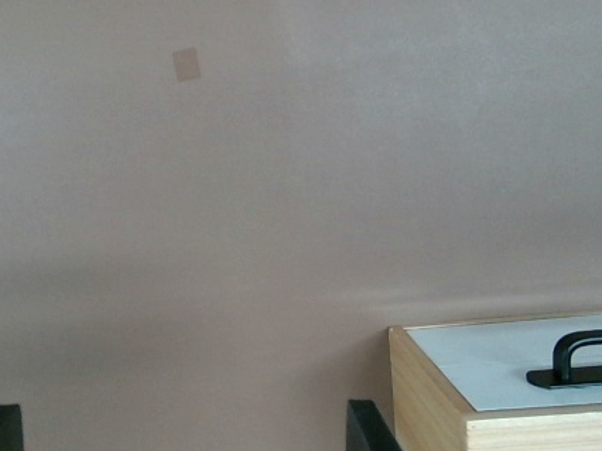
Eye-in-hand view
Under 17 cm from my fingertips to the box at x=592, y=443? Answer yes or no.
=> no
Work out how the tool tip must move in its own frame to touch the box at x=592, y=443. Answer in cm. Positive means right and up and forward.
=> 24.4, -10.3, 17.1
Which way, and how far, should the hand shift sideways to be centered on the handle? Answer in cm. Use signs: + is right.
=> 25.3
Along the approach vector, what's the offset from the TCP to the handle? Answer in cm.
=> 21.5
